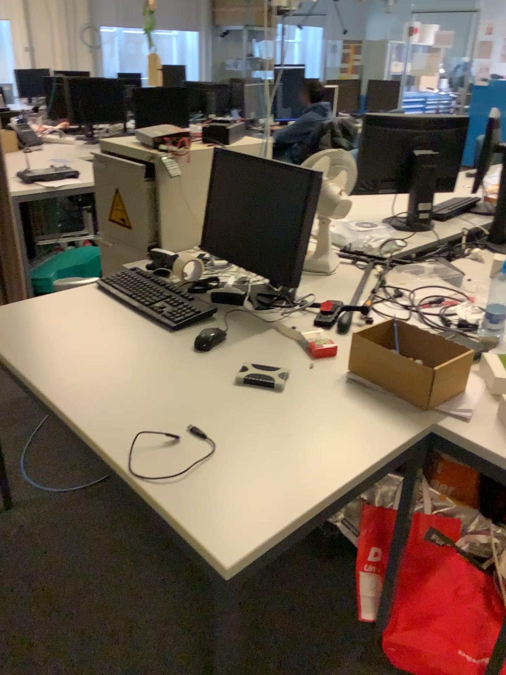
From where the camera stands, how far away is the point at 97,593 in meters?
1.65

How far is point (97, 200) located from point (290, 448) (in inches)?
58.8

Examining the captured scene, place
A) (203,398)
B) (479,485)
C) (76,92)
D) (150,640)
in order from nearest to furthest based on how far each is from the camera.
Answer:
(203,398)
(150,640)
(479,485)
(76,92)

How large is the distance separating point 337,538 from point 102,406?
0.97 metres

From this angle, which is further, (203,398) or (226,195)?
(226,195)

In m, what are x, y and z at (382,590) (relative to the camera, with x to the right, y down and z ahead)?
(0.35, 0.70, 1.50)

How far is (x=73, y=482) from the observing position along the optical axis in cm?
205

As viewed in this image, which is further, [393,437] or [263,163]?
[263,163]

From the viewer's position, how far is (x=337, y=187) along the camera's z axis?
2.02m

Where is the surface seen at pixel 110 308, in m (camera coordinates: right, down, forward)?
(-0.43, -0.07, 1.70)

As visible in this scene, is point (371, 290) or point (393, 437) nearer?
point (393, 437)

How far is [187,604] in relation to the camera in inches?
64.1

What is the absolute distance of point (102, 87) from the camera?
4.62 meters

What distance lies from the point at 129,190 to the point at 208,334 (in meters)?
0.85

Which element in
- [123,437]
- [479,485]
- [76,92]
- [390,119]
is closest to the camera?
[123,437]

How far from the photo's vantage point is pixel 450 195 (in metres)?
3.06

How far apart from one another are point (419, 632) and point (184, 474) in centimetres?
90

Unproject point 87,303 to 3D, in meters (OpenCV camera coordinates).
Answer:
(-0.51, -0.08, 1.73)

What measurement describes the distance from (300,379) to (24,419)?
4.99 feet

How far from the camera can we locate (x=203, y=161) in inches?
82.7

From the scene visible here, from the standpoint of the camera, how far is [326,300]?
1763 mm

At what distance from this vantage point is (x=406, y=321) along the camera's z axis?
169 centimetres

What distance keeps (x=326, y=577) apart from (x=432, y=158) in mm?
1864
